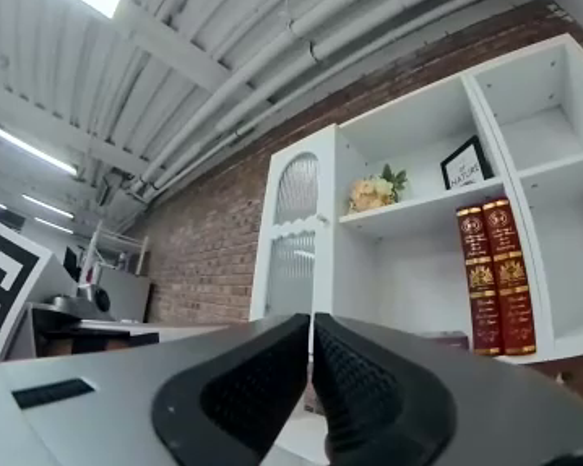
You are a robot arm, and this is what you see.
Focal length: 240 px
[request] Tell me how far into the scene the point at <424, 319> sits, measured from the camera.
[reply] The depth is 61.0 cm.
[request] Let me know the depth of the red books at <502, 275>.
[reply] 32.4 cm, roughly.
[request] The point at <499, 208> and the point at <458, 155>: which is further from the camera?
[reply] That's the point at <458, 155>.
